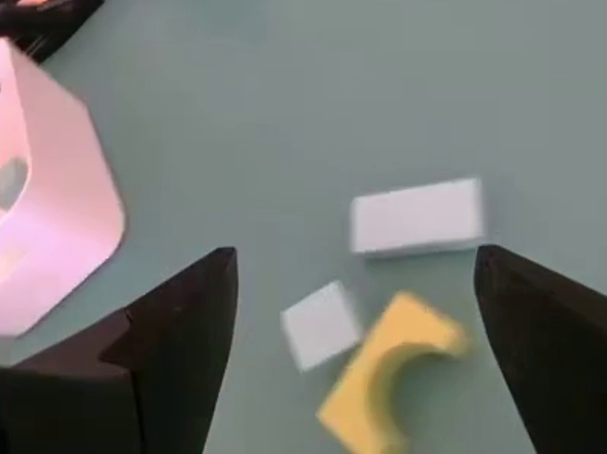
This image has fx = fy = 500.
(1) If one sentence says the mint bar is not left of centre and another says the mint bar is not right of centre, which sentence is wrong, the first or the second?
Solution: the second
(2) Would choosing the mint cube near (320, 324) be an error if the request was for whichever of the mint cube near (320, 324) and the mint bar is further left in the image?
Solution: no
